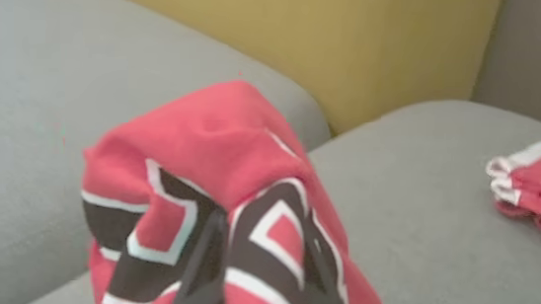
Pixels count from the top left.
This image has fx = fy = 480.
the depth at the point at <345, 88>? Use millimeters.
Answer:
698 mm
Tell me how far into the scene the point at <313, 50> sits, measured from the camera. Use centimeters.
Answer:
70.9 cm
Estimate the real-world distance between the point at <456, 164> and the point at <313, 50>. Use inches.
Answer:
12.3 in
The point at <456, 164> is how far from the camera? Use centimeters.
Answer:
46.5 cm
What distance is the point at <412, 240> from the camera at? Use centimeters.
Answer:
36.5 cm
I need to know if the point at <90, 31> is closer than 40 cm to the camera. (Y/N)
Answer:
N
